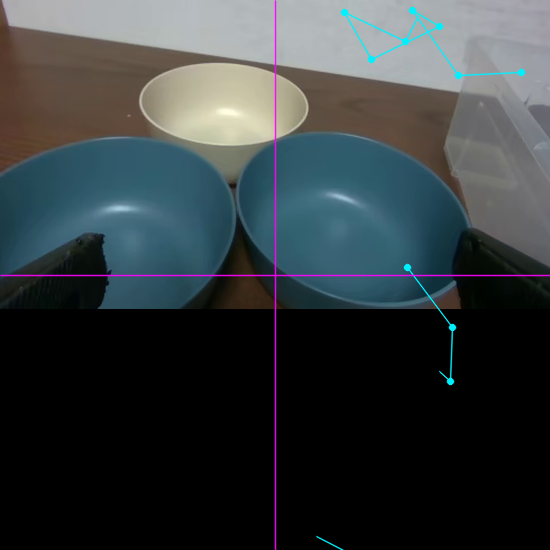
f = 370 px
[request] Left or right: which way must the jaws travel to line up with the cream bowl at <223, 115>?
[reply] left
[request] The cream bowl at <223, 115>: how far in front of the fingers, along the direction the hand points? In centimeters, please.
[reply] 33.7 cm
